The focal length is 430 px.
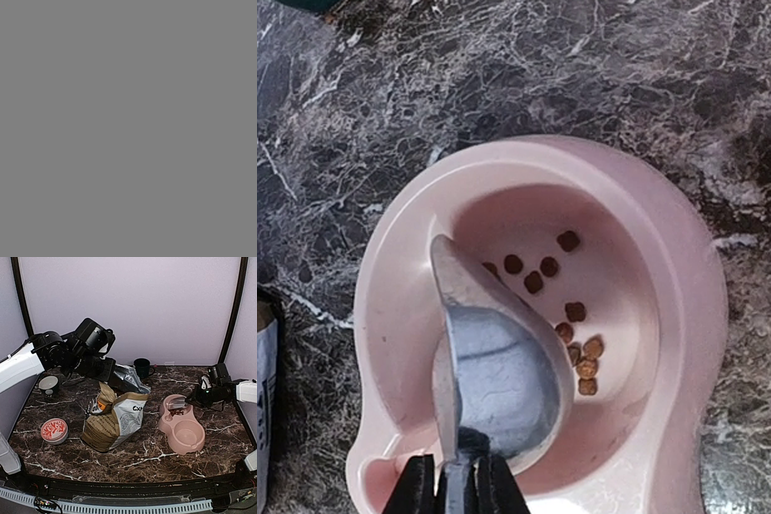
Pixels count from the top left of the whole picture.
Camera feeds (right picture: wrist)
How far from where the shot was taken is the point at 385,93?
24.5 cm

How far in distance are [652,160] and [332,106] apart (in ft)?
0.72

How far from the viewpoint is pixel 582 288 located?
0.572 feet

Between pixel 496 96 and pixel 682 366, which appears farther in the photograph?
pixel 496 96

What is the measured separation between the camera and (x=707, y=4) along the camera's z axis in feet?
0.52

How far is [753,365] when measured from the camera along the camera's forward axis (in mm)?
150

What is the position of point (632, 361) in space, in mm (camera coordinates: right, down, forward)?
(47, 41, 162)

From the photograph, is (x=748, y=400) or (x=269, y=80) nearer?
(x=748, y=400)

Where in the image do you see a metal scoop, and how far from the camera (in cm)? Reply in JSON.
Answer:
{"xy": [498, 374], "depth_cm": 9.9}

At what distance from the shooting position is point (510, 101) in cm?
20.4

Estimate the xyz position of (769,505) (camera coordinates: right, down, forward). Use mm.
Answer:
(111, 103, 140)

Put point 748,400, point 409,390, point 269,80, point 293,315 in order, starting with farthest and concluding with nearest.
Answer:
point 269,80 > point 293,315 > point 409,390 > point 748,400

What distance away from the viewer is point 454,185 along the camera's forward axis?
0.544 feet

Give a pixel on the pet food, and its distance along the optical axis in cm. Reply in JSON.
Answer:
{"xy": [592, 346], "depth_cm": 17.1}

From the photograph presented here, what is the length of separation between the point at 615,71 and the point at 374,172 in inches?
5.92

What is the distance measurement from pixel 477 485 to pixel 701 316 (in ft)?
0.30

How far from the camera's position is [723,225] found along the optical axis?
0.16m

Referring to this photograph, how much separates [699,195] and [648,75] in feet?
0.19

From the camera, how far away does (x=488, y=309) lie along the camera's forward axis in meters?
0.11
